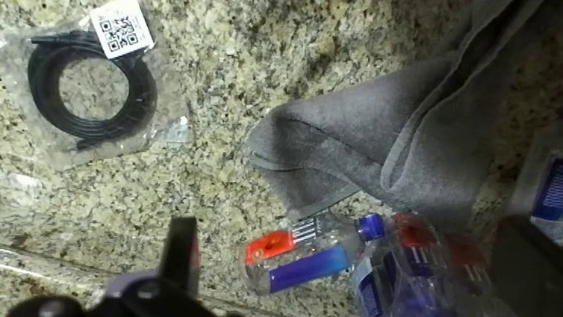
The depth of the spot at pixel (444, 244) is 26.0 inches.
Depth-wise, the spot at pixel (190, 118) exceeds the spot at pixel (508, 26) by 4.4 inches.
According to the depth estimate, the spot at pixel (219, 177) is 26.2 inches from the camera.
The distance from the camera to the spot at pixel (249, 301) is 26.6 inches.
